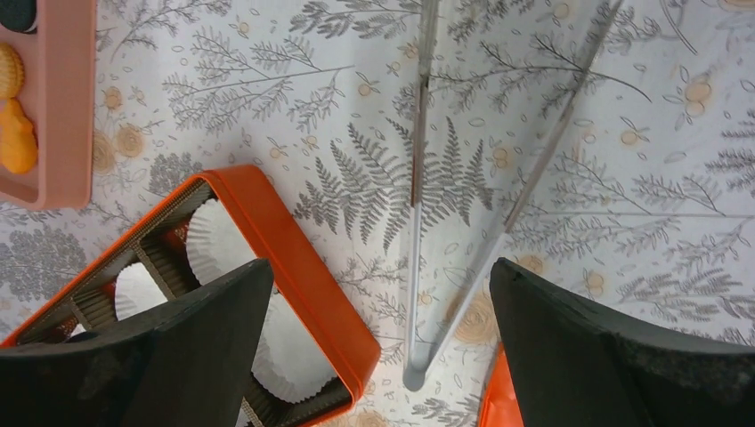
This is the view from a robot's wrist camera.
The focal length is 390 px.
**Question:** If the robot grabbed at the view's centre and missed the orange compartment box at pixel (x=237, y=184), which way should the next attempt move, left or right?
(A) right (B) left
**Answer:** B

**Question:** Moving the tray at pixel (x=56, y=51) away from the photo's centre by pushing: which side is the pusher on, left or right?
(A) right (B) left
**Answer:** A

